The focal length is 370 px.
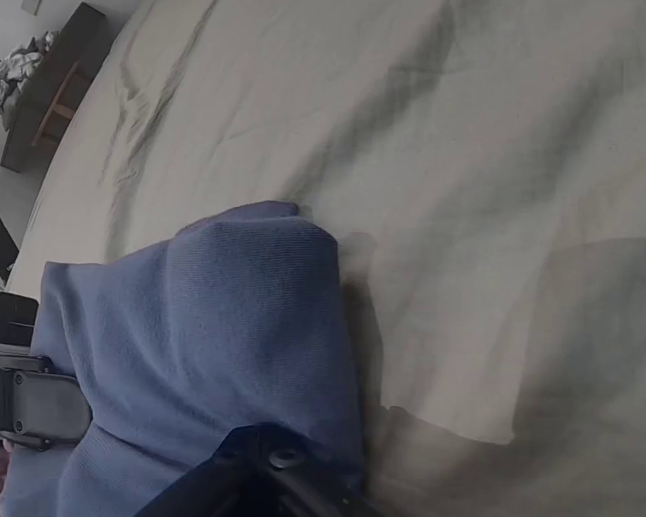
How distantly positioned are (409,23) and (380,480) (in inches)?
6.69

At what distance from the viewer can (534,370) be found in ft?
0.248

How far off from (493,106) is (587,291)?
62 mm

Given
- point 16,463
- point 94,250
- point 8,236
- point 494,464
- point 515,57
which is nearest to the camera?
point 494,464

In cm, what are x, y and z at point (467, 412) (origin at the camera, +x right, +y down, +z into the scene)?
(3.6, 3.7, 8.2)

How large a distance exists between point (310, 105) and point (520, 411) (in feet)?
0.473

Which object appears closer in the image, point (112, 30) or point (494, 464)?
point (494, 464)

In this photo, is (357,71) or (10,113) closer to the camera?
(357,71)

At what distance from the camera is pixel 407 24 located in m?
0.139

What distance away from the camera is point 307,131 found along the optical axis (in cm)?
15.5

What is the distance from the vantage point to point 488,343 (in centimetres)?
8.4

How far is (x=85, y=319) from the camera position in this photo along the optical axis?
132mm

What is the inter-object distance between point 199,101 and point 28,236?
0.838 meters

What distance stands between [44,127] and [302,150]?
5.287 feet

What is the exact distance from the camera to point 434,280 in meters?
0.098

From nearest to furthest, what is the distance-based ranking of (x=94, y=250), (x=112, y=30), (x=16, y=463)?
(x=16, y=463), (x=94, y=250), (x=112, y=30)

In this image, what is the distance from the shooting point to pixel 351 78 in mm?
149

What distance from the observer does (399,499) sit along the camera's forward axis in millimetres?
84

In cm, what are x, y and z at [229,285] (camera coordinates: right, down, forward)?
(-2.5, 0.7, 9.9)

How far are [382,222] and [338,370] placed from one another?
1.85 inches

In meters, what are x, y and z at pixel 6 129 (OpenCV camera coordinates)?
(-1.644, -0.714, 1.395)

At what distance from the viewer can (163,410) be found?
10.9 cm
